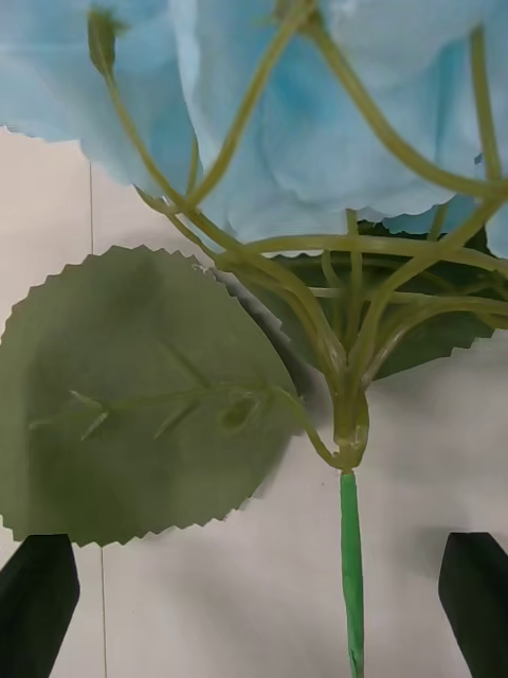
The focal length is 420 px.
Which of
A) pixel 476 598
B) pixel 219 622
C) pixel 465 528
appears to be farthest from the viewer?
pixel 219 622

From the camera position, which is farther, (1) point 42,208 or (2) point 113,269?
(1) point 42,208

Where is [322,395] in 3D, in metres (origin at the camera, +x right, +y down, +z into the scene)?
(0.020, 0.015, 0.114)

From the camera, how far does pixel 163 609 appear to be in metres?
0.133

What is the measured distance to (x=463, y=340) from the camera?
9.7 centimetres

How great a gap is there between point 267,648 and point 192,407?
75mm

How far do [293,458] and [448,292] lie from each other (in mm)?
60

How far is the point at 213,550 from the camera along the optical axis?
0.127m

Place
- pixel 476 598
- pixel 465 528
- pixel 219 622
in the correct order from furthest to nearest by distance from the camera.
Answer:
pixel 219 622
pixel 465 528
pixel 476 598

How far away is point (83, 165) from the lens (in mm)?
141

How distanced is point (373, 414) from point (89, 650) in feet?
0.425

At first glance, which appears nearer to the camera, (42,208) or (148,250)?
(148,250)

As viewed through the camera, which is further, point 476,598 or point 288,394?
point 288,394

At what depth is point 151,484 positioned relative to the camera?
12.2 centimetres

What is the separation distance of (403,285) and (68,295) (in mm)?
90

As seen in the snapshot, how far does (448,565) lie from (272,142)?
104 mm

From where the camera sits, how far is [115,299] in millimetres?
119

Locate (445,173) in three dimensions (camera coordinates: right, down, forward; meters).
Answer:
(0.030, -0.026, 0.063)

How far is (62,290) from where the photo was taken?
0.392 ft

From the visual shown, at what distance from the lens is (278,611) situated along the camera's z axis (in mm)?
120

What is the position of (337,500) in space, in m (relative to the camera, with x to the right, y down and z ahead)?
(0.024, 0.044, 0.114)

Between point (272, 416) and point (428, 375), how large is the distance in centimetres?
4.2

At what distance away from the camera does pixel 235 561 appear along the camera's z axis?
12.4 centimetres
